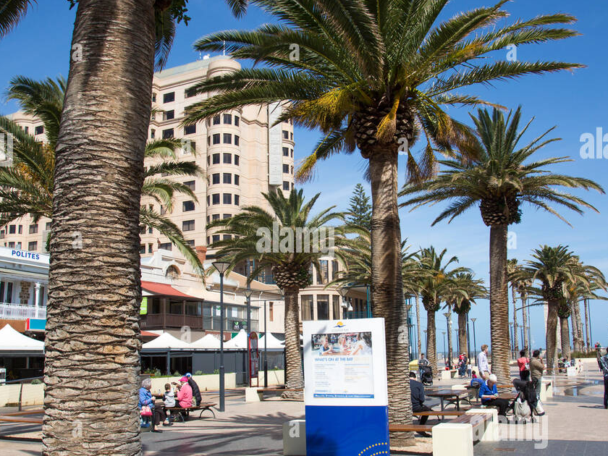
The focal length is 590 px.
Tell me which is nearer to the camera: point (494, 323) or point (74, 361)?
point (74, 361)

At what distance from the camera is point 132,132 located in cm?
515

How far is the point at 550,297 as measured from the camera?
3913 centimetres

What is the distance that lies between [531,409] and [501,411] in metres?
0.78

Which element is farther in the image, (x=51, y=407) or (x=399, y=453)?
(x=399, y=453)

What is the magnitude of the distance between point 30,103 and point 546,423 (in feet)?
52.6

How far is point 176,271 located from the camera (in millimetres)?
46111

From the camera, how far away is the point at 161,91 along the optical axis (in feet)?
247

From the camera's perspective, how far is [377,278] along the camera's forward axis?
11886 mm

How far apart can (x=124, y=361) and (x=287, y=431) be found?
6300mm

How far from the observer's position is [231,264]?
26844 mm

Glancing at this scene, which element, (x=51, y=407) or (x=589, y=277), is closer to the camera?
(x=51, y=407)

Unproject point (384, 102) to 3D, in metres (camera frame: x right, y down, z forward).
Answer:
(1.62, -2.51, 12.22)

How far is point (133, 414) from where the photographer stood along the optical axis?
186 inches

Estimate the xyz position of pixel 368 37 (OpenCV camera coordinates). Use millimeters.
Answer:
(1072, -3145, 10153)

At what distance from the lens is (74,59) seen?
17.3 ft

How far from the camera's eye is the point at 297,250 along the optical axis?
26425 mm

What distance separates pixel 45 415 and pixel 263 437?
912 cm

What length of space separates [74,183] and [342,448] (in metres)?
6.61

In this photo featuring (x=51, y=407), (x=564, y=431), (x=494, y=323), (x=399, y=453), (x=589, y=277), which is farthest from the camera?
(x=589, y=277)

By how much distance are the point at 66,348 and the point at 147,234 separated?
6708cm

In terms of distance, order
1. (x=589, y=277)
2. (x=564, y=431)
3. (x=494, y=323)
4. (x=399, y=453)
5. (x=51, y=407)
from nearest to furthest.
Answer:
(x=51, y=407)
(x=399, y=453)
(x=564, y=431)
(x=494, y=323)
(x=589, y=277)

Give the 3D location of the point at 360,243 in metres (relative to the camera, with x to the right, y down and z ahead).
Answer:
(3.51, 1.00, 36.75)
